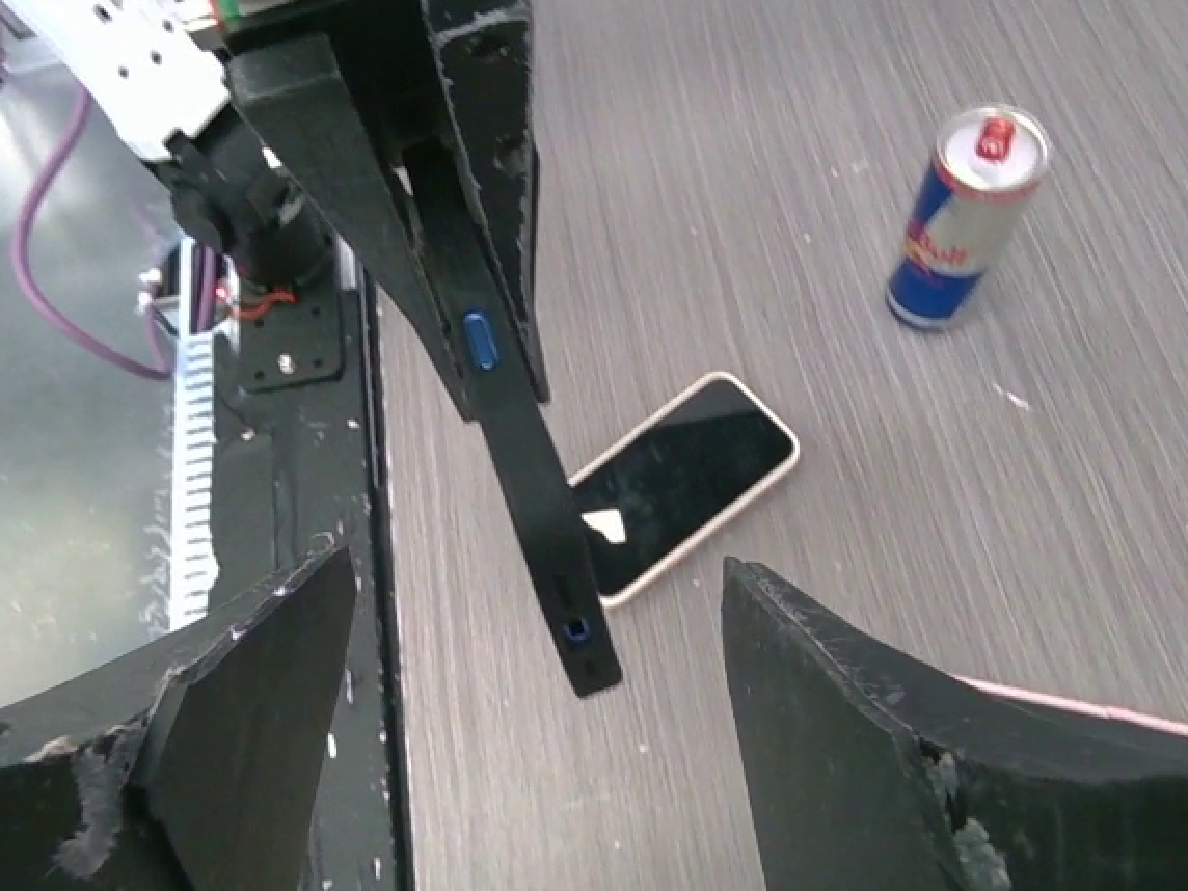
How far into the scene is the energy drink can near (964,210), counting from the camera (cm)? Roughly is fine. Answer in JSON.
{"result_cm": 44}
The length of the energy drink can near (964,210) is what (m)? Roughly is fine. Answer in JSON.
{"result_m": 0.13}
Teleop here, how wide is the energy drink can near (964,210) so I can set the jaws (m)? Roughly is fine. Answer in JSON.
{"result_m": 0.05}
